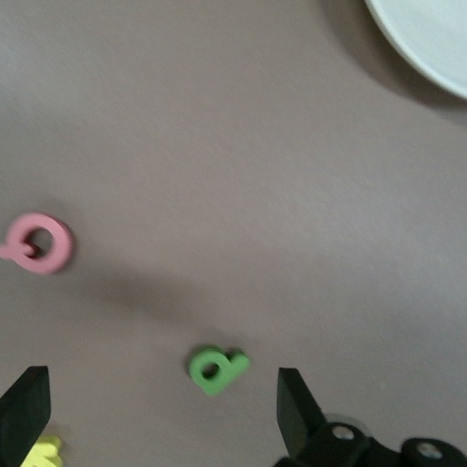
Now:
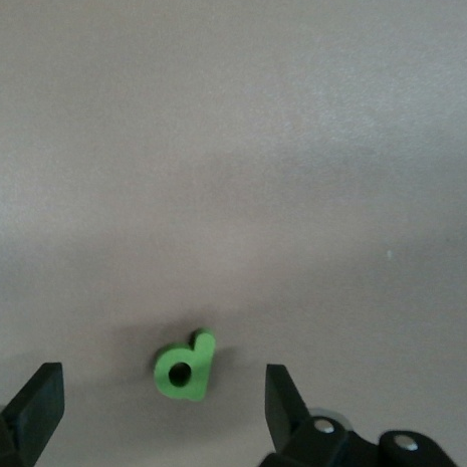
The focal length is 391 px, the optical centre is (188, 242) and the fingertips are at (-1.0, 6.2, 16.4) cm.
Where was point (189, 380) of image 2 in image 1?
[217, 377]
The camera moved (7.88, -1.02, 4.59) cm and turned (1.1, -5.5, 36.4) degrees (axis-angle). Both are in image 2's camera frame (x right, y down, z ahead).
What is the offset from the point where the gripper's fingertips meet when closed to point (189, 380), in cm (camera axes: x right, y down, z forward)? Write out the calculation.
In image 1: (217, 377)
Lens distortion: small
Without the rotation = (217, 377) rotated by (-1.1, 5.5, -36.4) degrees = (332, 331)
Parallax in x = 332 - 189 = 143 px
Pixels from centre = 332 - 188 = 144 px
Depth = (focal length * move right - pixels from centre * move ahead) / parallax = (391 * 7.88 - 144 * 4.59) / 143 = (3081.08 - 660.96) / 143 = 2420.12 / 143 = 16.9 cm
Right of the camera = (x - centre x) * depth / focal length = (189 - 188) * 16.9 / 391 = 0.0 cm
Down from the camera = (y - centre y) * depth / focal length = (380 - 242) * 16.9 / 391 = 6.0 cm
Offset = (right, down, depth) - fingertips = (0.0, 6.0, 16.9) - (-1.0, 6.2, 16.4) = (1.0, -0.2, 0.5) cm
Between the fingers? yes
